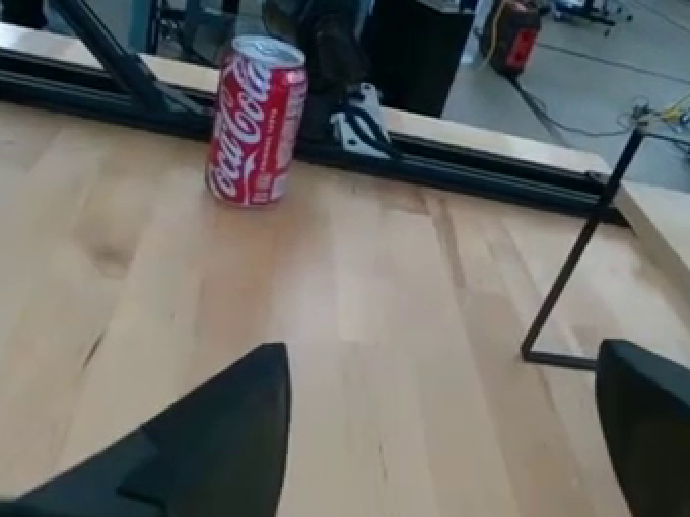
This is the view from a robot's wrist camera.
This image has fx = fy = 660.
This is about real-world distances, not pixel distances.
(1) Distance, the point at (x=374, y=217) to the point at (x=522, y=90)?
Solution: I'd say 3.048 m.
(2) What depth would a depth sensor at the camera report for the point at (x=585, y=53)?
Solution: It's roughly 4.225 m from the lens.
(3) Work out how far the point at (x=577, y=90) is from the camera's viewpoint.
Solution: 3.579 m from the camera.
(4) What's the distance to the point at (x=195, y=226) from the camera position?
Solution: Somewhere near 0.512 m.
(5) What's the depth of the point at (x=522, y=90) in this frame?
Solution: Around 3.380 m.
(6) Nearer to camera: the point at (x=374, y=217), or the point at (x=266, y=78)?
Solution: The point at (x=266, y=78) is closer to the camera.
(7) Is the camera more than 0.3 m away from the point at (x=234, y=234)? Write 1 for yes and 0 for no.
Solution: 1
